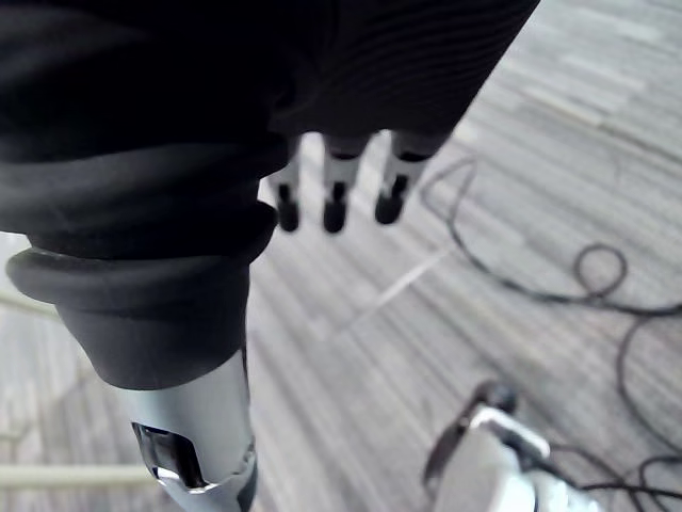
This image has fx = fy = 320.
- I'm trying to figure out how much farther back the grey plank floor seen at 480,321 is than the point at 447,30. Any idea?
- Around 44.9 cm
- What depth does the camera see the point at 565,306 at?
- Around 47.7 cm
- Which would the camera see as farther away: the point at 439,297 or the point at 91,136?
- The point at 439,297
- Say the depth of the point at 484,35.
- Around 6.5 cm
